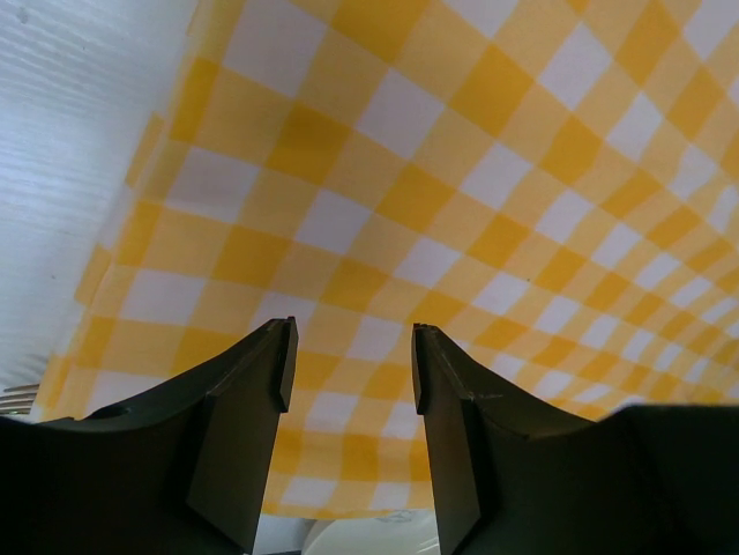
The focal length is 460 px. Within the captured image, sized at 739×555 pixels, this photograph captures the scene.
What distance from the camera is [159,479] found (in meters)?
0.06

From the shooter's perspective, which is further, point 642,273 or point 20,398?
point 642,273

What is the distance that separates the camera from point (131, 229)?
0.16 meters

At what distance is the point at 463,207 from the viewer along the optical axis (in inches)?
8.25

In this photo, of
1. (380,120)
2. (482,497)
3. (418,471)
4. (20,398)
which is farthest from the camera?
(418,471)

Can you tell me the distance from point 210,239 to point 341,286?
62 mm

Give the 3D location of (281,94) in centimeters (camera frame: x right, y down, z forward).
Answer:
(-3.0, -6.4, 15.4)

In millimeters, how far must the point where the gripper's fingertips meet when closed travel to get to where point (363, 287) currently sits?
66

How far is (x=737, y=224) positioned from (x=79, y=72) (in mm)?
357

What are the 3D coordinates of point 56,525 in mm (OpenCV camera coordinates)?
(-33, 26, 48)

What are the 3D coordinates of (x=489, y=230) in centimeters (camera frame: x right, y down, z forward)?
(5.9, -2.5, 22.3)

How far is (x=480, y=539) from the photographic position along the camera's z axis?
75mm

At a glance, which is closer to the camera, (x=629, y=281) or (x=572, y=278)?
(x=572, y=278)

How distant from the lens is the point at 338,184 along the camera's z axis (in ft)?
0.60

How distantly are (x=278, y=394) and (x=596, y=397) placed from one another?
303 mm

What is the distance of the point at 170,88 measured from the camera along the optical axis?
0.15 m

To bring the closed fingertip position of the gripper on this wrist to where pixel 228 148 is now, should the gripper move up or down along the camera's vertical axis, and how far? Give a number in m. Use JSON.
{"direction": "up", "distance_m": 0.063}

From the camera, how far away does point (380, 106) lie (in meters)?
0.17

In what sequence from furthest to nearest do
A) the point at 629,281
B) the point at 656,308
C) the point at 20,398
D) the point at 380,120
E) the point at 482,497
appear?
the point at 656,308
the point at 629,281
the point at 20,398
the point at 380,120
the point at 482,497

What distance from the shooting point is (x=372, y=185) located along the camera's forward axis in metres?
0.19

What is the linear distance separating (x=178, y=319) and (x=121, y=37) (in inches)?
3.97

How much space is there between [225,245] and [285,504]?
133mm

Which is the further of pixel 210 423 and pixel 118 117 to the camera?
pixel 118 117

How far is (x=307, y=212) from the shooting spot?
0.18 metres

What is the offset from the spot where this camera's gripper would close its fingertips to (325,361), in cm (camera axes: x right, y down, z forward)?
(-1.5, 2.1, 6.6)

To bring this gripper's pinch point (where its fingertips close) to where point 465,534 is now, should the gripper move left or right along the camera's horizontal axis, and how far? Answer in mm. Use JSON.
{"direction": "right", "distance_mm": 23}

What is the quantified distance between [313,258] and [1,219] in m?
0.11
